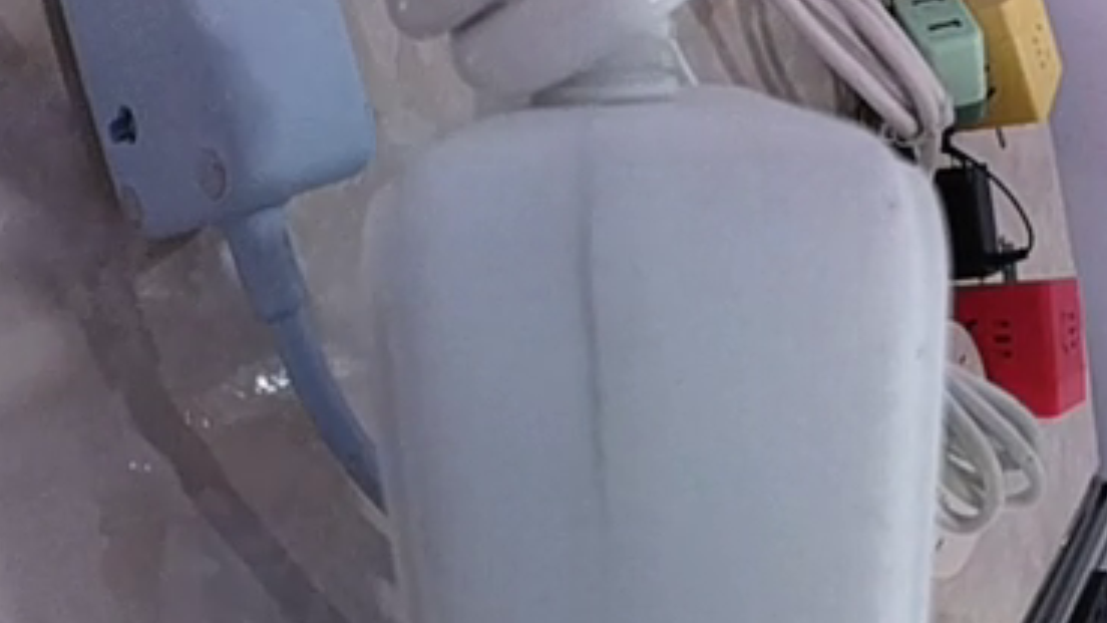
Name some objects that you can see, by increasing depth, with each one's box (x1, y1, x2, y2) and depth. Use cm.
white bundled cable: [942, 364, 1047, 536]; 34.4 cm
black power adapter: [936, 160, 1032, 283]; 42.0 cm
red power outlet cube: [957, 280, 1089, 418]; 43.4 cm

